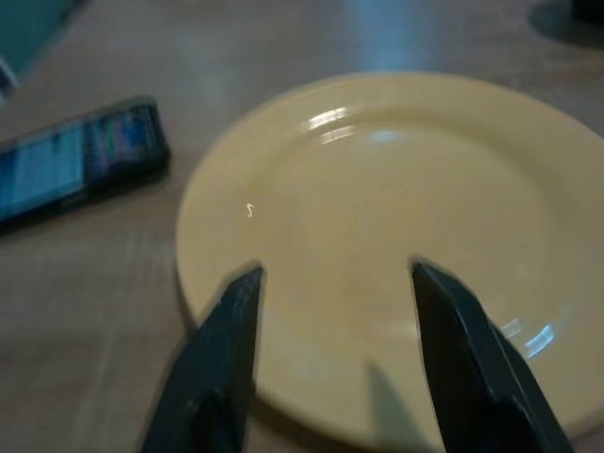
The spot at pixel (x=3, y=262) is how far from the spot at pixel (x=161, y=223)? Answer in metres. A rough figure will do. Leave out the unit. 0.08
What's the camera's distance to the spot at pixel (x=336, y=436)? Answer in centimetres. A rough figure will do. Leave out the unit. 12
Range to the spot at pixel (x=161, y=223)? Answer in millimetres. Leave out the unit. 203
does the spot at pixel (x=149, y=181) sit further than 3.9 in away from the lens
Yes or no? yes
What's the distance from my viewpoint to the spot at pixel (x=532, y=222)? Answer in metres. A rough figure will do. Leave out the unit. 0.18
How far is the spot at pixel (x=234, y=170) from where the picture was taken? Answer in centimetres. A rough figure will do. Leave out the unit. 21
